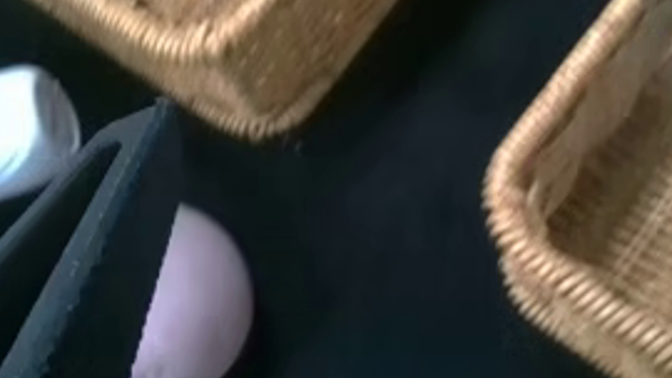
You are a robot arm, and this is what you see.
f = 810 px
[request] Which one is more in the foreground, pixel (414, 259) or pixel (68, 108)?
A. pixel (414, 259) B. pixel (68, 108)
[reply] A. pixel (414, 259)
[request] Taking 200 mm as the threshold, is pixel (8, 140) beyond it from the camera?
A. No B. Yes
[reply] B. Yes
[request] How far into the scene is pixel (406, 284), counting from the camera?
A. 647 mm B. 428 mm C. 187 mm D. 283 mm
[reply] D. 283 mm
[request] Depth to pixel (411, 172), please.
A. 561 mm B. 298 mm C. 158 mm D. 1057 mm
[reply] B. 298 mm
